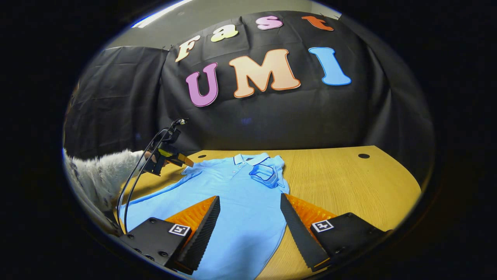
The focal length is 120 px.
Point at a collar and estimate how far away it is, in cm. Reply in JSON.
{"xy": [238, 158], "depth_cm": 57.4}
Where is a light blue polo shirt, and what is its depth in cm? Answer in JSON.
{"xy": [242, 178], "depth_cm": 39.8}
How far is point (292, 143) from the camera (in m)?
0.647
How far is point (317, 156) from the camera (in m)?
0.481
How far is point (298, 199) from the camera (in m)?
0.121
